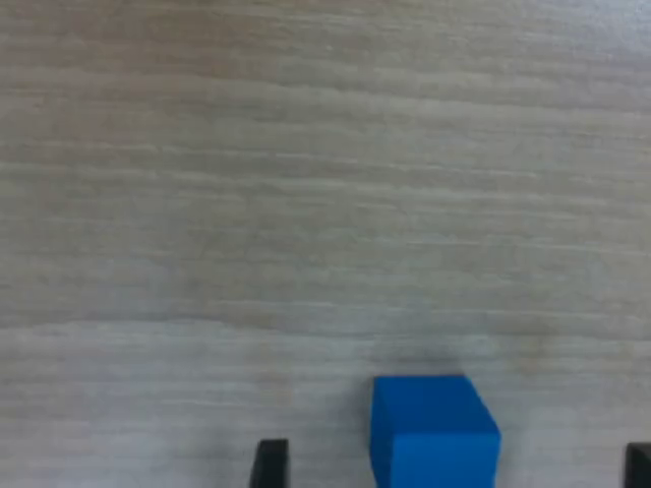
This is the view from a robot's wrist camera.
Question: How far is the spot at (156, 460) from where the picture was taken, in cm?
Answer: 16.9

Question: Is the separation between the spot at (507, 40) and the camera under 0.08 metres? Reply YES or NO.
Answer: NO

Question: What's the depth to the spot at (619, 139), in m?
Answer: 0.151

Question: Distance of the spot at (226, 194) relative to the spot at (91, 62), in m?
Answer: 0.040

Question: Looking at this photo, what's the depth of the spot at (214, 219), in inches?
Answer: 5.9

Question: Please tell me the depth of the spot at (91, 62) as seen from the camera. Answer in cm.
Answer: 13.5

